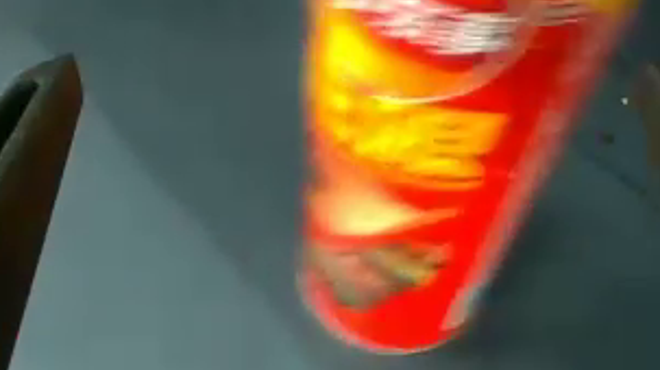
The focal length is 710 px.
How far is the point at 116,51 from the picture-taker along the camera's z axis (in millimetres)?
342

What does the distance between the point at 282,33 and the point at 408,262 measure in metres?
0.187

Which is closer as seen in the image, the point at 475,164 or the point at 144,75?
the point at 475,164

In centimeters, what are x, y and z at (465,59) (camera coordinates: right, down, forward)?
(2.5, -2.4, 13.4)

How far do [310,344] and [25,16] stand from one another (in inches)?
8.76

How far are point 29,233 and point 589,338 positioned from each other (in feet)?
0.741

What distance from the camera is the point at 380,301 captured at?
0.750ft

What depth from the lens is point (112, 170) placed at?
0.993 feet

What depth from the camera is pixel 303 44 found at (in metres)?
0.353

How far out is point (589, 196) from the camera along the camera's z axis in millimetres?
309

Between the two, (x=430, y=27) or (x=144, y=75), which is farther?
(x=144, y=75)

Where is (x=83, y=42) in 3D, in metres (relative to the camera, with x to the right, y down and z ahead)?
(-0.121, -0.070, 0.343)

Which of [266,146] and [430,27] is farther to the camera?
[266,146]

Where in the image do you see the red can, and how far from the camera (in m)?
[475, 85], 0.140 m

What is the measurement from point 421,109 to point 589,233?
177 millimetres

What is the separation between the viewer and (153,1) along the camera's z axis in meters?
0.364

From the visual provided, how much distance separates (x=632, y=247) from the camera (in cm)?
29.7

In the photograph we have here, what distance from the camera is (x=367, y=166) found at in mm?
173
